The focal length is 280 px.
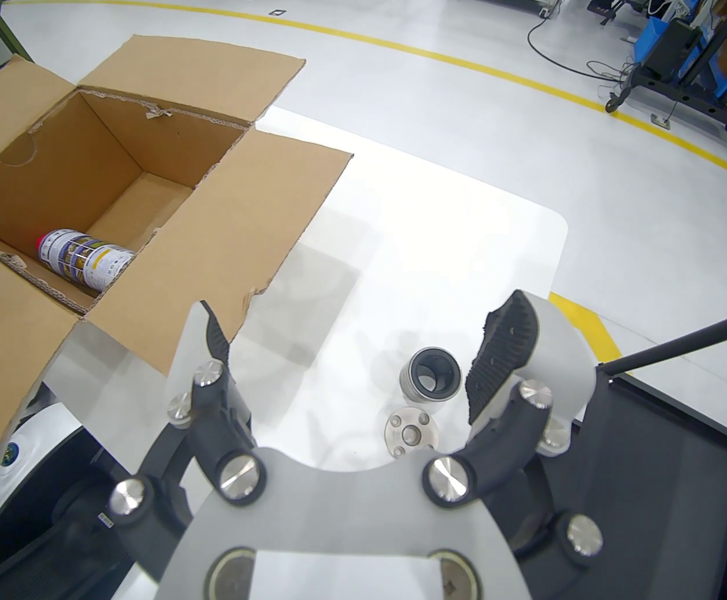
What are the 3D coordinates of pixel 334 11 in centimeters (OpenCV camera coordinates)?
(-24.0, -241.0, 206.6)

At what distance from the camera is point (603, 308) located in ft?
3.374

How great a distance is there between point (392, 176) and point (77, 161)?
468 mm

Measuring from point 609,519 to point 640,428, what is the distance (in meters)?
0.178

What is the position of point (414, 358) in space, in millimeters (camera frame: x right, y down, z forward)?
(48, 58, 277)

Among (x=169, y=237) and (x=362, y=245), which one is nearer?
(x=169, y=237)

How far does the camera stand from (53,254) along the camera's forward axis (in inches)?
12.50

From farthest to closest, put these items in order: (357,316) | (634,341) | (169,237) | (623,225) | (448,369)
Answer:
(623,225) → (634,341) → (357,316) → (448,369) → (169,237)

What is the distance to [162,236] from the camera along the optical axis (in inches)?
8.61

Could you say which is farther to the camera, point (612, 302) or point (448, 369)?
point (612, 302)

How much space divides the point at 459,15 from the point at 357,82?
1.365 metres

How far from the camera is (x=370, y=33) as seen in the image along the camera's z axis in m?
1.900

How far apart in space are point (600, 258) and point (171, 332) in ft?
4.819

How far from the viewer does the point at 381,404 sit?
32.5 centimetres

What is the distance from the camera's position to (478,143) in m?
1.399

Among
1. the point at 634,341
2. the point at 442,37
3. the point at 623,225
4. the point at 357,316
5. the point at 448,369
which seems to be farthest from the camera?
the point at 442,37

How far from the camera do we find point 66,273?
318mm

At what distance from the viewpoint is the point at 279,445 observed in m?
0.309

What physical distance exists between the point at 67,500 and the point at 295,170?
85.1 centimetres

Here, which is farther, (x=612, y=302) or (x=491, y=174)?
(x=491, y=174)

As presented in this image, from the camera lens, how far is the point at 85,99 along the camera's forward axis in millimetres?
323

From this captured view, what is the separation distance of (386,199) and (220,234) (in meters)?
0.284

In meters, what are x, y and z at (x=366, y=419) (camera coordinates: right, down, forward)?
(0.001, 0.136, 0.318)
